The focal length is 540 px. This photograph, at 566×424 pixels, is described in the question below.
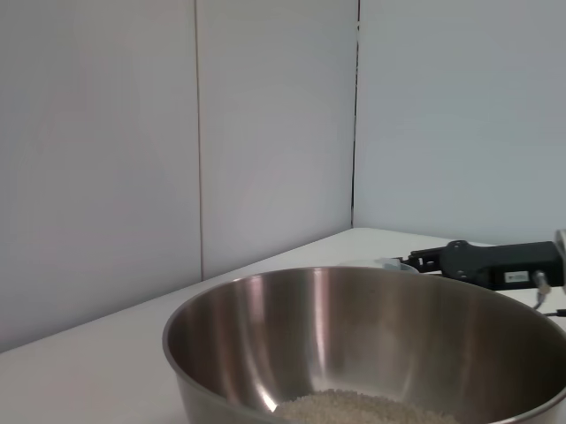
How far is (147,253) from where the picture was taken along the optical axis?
60.5 centimetres

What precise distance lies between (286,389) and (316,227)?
0.519m

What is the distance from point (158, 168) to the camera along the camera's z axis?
0.605 m

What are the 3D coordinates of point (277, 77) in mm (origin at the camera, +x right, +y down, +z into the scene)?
(0, -193, 760)

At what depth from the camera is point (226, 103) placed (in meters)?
0.682

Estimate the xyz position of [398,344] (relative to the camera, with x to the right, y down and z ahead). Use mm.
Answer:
(87, 94, 389)

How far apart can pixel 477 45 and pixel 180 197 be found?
1.661ft

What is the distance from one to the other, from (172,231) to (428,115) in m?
0.477

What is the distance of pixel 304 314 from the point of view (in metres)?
0.402

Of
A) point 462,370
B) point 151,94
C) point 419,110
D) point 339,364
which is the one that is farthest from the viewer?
point 419,110

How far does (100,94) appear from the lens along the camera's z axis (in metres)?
0.536

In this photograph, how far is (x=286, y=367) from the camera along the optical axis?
389 millimetres

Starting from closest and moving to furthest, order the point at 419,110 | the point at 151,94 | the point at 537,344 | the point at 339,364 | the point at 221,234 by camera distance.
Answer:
the point at 537,344 → the point at 339,364 → the point at 151,94 → the point at 221,234 → the point at 419,110

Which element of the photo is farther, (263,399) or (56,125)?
(56,125)

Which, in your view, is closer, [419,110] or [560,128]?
[560,128]

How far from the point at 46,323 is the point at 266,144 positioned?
0.375 metres

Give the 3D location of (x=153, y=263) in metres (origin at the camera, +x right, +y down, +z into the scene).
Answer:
(-0.141, 0.056, 0.614)

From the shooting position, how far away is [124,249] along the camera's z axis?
58.0 centimetres

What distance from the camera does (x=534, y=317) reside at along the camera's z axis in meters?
0.314

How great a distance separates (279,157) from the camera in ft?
2.571

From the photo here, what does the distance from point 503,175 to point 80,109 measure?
0.611 meters

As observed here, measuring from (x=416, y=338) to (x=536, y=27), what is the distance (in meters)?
0.581
